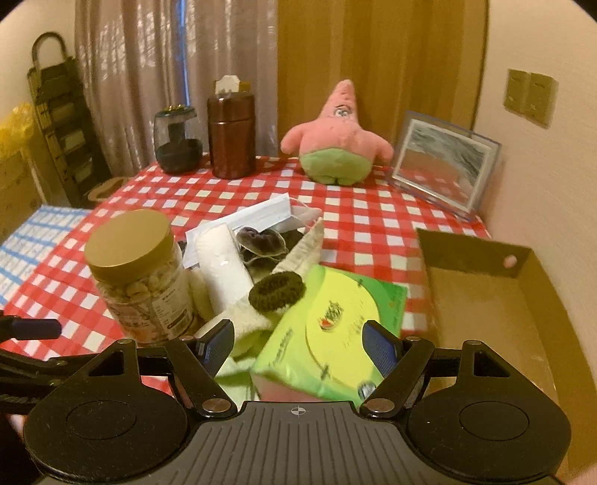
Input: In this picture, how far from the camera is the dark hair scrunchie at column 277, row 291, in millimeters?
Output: Roughly 243 millimeters.
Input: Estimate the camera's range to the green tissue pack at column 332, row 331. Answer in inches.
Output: Close to 8.2 inches.
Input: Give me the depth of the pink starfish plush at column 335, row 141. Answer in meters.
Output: Depth: 0.521 meters.
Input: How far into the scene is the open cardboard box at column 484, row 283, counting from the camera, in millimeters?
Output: It's about 357 millimeters away.
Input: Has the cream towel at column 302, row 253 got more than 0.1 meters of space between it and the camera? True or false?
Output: True.
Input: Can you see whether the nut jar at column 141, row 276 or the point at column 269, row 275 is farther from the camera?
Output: The point at column 269, row 275 is the more distant one.
